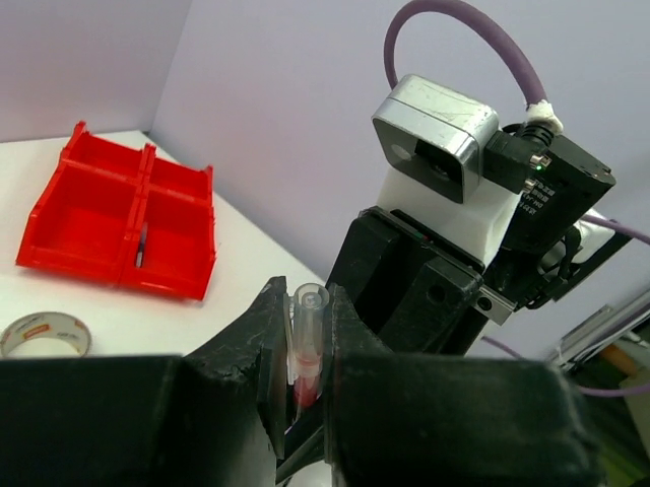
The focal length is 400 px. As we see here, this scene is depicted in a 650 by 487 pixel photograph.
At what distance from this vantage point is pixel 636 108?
22.53 inches

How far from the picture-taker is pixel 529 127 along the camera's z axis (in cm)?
14.9

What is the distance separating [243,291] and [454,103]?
0.605 m

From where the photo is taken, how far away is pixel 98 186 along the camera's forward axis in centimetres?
62.4

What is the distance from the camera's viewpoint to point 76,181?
1.996 ft

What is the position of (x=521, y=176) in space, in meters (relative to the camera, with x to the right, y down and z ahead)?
(0.071, -0.026, 0.144)

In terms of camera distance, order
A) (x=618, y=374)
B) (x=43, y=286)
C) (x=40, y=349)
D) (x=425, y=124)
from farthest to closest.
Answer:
(x=618, y=374), (x=43, y=286), (x=40, y=349), (x=425, y=124)

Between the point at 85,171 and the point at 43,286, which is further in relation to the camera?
the point at 85,171

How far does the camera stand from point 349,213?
81.3 centimetres

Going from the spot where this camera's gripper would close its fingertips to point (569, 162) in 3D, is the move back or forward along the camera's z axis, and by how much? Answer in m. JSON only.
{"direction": "forward", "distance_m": 0.037}

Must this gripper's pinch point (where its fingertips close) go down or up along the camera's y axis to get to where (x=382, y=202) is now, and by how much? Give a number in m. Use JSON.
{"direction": "up", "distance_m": 0.039}

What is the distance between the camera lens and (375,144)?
2.452 ft

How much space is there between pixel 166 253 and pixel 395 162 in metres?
0.574

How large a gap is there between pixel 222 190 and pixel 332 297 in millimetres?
846

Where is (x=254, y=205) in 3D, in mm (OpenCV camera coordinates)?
(-159, -94, 900)

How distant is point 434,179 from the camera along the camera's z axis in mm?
165

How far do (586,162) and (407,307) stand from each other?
0.120 meters

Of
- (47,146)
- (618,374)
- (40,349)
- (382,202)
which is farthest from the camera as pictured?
(618,374)

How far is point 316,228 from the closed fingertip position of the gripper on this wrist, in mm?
709

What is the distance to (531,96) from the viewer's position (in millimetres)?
151

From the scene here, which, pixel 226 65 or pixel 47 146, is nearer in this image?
pixel 47 146

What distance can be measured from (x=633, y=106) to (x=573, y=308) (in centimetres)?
34.7

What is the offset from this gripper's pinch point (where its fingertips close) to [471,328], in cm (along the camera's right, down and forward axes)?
(7.4, 2.1, 3.5)

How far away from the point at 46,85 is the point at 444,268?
30.91 inches

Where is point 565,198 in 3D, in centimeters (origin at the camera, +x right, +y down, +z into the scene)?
(11.8, -2.4, 19.5)

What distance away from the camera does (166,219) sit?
2.270ft

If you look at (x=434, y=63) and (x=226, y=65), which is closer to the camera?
(x=434, y=63)
